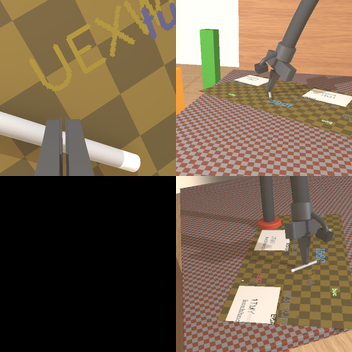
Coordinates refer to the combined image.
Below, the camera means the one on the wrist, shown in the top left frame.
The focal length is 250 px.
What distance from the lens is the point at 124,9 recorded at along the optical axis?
10.1 centimetres

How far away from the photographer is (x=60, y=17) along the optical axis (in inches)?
3.63

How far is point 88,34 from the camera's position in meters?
0.098

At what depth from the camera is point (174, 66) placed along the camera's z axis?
117 millimetres

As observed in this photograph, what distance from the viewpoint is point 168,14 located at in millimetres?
109

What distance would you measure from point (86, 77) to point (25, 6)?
3.6cm

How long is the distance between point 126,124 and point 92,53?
0.122 feet

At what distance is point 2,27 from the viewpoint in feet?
0.280

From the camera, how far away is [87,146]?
0.333 ft

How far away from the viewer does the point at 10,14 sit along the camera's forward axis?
85 mm

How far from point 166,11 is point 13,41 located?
0.065 meters

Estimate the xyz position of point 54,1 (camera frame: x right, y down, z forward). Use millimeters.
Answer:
(-12, -31, 90)

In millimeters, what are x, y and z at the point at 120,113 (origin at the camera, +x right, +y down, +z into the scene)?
(14, 11, 112)

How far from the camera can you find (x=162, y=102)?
119 millimetres

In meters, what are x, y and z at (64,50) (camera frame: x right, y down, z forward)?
(-0.009, -0.015, 0.096)
